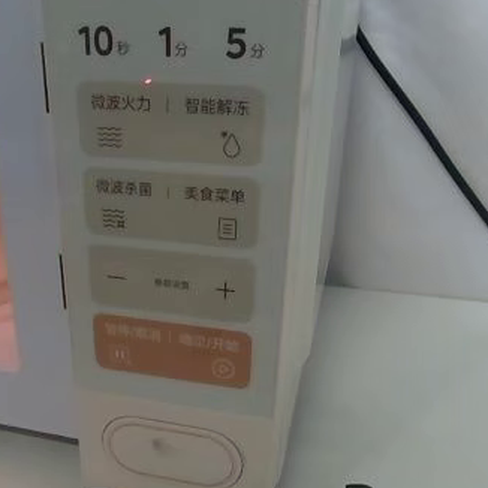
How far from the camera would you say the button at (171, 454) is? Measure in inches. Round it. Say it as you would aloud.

Nine inches

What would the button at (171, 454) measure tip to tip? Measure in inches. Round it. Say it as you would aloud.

Two inches

